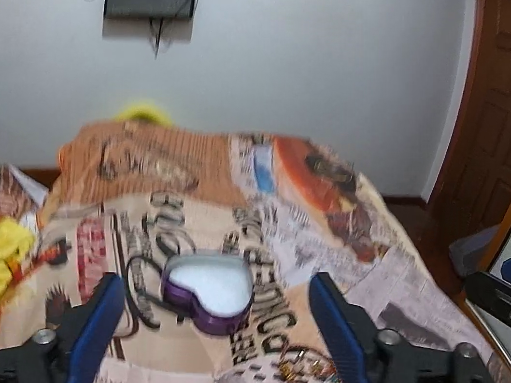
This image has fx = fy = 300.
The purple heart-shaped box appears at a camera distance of 12.4 inches.
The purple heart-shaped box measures 3.7 inches across.
